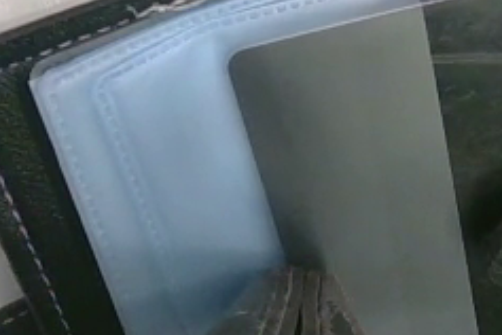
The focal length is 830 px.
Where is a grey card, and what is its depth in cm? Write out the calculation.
Position in the image: (339, 102)
Endpoints: (280, 233), (453, 200)
Span in pixels = sqrt((453 - 280)^2 + (233 - 200)^2) = 176 px
Actual span: about 3.1 cm
Distance = focal length * actual span / span in pixels = 830 * 3.1 / 176 = 14.6 cm
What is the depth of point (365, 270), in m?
0.153
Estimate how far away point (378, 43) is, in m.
0.134
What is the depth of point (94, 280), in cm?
13.4
